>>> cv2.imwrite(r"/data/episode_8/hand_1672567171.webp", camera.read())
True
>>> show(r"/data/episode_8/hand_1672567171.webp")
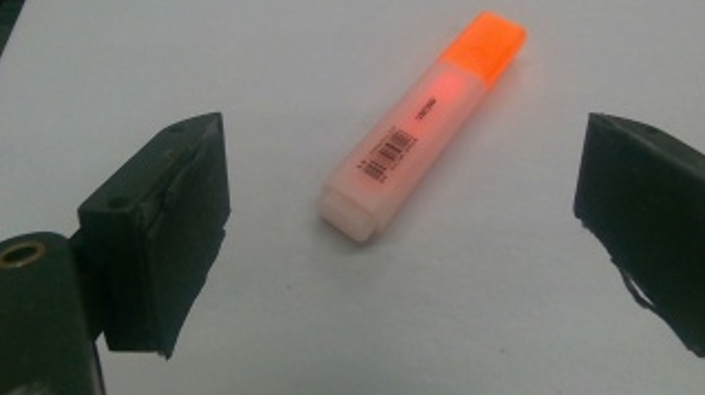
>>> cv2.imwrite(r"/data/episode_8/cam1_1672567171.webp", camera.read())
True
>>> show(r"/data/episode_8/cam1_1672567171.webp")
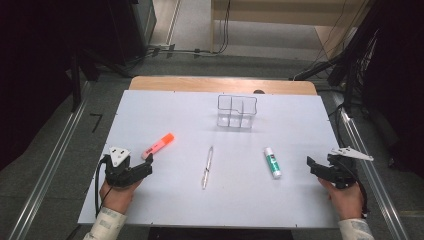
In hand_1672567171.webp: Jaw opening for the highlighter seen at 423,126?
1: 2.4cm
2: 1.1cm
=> 1
